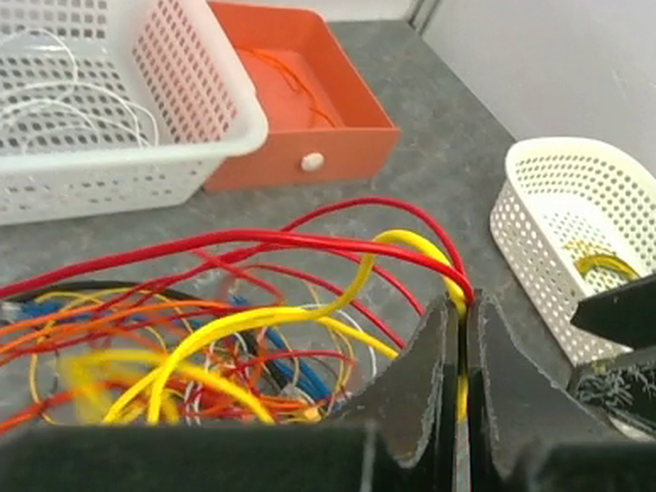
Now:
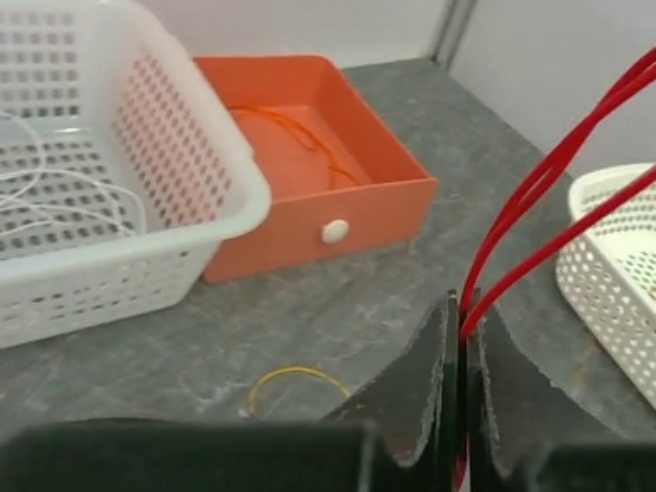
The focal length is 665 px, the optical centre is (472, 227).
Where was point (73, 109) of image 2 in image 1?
[100, 33]
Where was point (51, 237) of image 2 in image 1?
[82, 139]
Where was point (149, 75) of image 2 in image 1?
[171, 14]
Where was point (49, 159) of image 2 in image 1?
[79, 74]
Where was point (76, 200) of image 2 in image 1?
[101, 111]
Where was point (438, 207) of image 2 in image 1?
[399, 153]
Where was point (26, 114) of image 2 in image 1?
[61, 32]
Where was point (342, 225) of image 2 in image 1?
[318, 158]
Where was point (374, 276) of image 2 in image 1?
[340, 203]
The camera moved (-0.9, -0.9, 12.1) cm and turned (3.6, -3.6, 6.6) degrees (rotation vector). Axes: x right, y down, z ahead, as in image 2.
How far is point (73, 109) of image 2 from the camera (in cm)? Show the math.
In image 1: (100, 33)
Lens distortion: small
Without the rotation = (100, 33) rotated by (-3.6, 3.6, -6.6) degrees = (141, 122)
Shift in x = 141 - 73 = 68 px
Pixels from centre = 141 - 472 = -331 px
Depth = (focal length × move right - pixels from centre × move ahead) / shift = (665 × (-0.9) - (-331) × 12.1) / 68 = (-598.5 - (-4005.1)) / 68 = 3406.6 / 68 = 50.1 cm
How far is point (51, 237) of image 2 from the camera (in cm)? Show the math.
In image 1: (82, 139)
Lens distortion: small
Without the rotation = (82, 139) rotated by (-3.6, 3.6, -6.6) degrees = (133, 225)
Shift in x = 133 - 51 = 82 px
Pixels from centre = 133 - 472 = -339 px
Depth = (focal length × move right - pixels from centre × move ahead) / shift = (665 × (-0.9) - (-339) × 12.1) / 82 = (-598.5 - (-4101.9)) / 82 = 3503.4 / 82 = 42.7 cm
